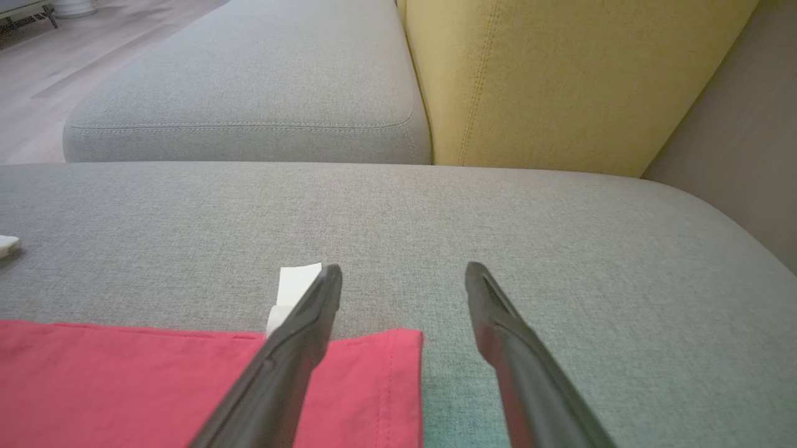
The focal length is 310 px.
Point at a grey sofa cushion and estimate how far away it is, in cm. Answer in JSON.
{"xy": [281, 83], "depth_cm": 45.8}
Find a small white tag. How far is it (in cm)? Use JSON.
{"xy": [297, 277], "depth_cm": 18.8}
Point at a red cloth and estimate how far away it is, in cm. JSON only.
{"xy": [109, 386], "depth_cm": 13.6}
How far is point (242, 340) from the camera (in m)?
0.154
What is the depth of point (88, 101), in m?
0.431
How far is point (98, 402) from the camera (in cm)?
13.1
